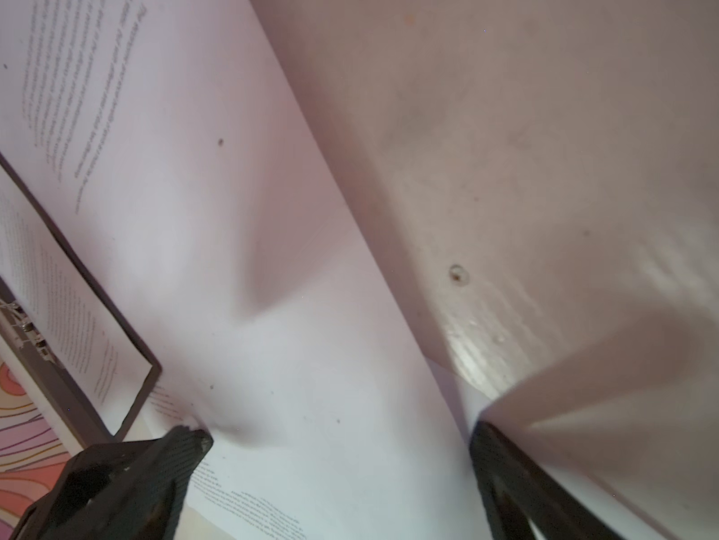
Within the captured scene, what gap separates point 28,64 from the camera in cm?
13.6

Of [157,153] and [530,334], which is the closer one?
[530,334]

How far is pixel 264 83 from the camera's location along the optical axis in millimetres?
84

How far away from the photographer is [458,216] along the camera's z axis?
0.08 m

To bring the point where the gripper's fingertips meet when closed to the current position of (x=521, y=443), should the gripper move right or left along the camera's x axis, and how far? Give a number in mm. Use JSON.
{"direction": "right", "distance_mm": 58}

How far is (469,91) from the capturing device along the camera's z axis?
2.61 inches

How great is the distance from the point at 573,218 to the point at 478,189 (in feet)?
0.06

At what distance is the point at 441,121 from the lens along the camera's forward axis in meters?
0.07

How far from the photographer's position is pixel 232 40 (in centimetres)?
8.3

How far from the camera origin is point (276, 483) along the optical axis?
6.83 inches

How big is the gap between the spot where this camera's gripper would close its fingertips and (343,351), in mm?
29

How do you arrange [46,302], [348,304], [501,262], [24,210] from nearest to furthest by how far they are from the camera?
[501,262] → [348,304] → [24,210] → [46,302]

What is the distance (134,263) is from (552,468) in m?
0.20

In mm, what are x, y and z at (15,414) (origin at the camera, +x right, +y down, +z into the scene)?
(-767, 302, 595)

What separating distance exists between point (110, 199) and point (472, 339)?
177 mm

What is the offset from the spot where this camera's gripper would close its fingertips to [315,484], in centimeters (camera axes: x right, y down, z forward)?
(-1.2, 5.2, 5.8)

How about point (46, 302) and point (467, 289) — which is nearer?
point (467, 289)

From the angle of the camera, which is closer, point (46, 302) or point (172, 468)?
point (172, 468)

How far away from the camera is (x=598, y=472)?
0.284 ft

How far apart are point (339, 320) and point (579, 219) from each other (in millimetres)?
70

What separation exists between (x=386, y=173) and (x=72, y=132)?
0.17 m

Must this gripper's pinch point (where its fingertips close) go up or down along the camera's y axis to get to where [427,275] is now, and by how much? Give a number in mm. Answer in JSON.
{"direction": "up", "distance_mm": 49}

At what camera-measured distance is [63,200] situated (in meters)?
0.17

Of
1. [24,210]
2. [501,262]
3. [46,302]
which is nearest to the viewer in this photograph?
[501,262]

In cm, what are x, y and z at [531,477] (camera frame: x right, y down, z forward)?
(3.9, 4.5, 7.4)

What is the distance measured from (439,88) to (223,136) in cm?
6.9

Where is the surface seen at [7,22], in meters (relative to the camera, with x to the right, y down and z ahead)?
(-0.173, -0.114, 0.131)
